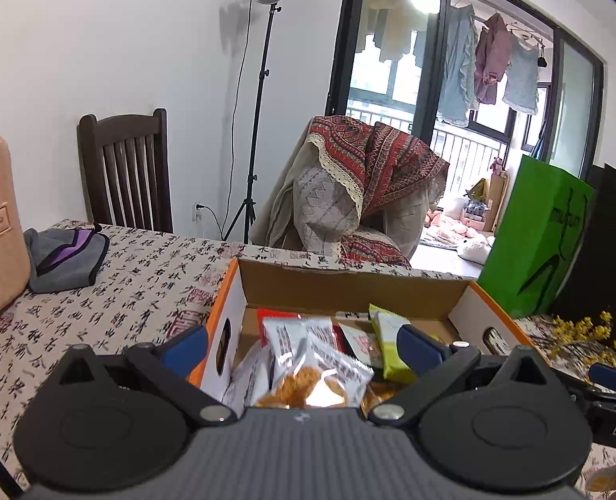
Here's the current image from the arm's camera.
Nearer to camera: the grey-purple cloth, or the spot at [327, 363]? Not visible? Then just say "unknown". The spot at [327, 363]
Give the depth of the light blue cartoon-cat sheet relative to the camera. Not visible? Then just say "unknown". unknown
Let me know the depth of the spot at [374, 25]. 80.9 in
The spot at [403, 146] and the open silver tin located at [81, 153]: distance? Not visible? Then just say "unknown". unknown
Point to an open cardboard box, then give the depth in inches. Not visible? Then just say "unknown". [346, 283], 14.3 in
